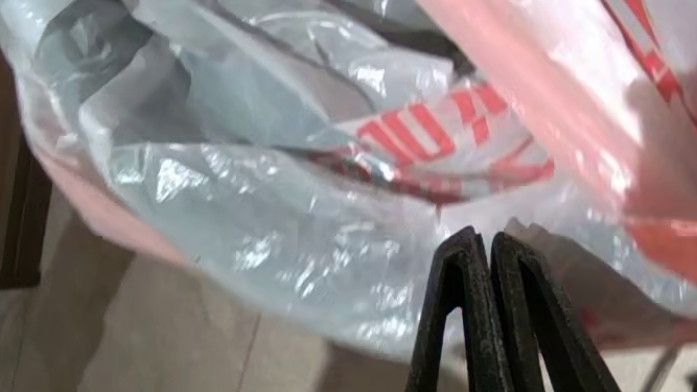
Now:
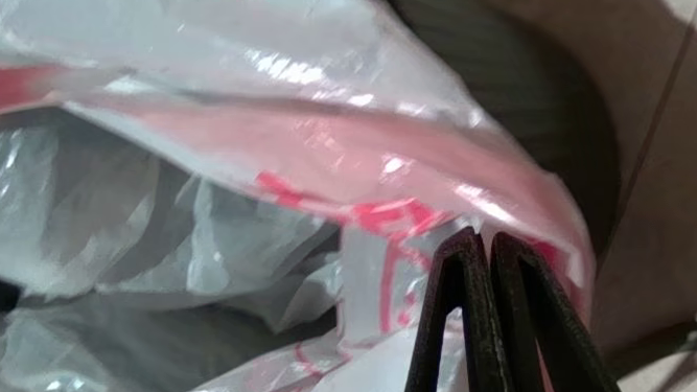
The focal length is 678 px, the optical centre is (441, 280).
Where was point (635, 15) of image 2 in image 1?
out of view
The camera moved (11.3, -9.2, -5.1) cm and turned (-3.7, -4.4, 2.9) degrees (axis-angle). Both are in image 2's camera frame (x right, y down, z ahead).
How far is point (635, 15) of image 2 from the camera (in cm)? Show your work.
Same point in image 1: out of view, so can't triangulate
Estimated depth: about 36.0 cm
